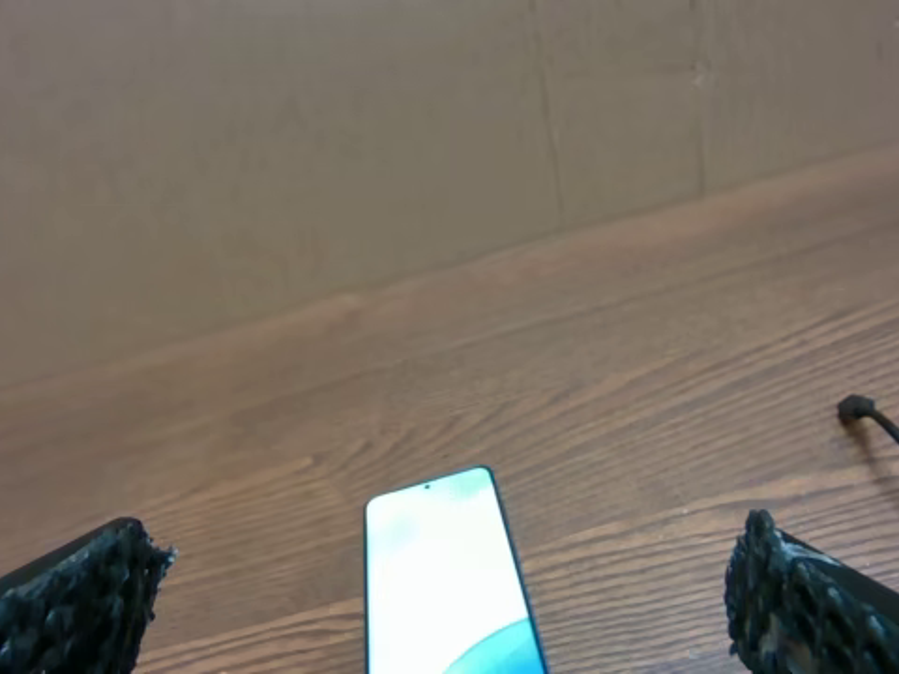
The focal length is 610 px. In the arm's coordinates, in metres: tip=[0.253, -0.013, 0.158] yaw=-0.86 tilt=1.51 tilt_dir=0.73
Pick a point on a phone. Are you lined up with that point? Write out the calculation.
Phone: at (452, 626)
Going straight down, the gripper lands: below the picture
Error right in the picture ~ -0.036 m
Error up in the picture ~ 0.099 m
Picture right, in the arm's axes = (cos(yaw), sin(yaw)) = (cos(-0.86), sin(-0.86)) = (0.652, -0.758)
Picture up, in the arm's axes = (-sin(yaw), cos(yaw)) = (0.758, 0.652)
Move = error right * picture right + error up * picture up = -0.036 * (0.652, -0.758) + 0.099 * (0.758, 0.652) = (0.052, 0.092) m
Target = tip + move = (0.253, -0.013) + (0.052, 0.092) = (0.305, 0.079) m
Length of the move = sqrt(0.052**2 + 0.092**2) = 0.106 m
Lined up (within 0.02 m)? 0.106 >= 0.02, so no
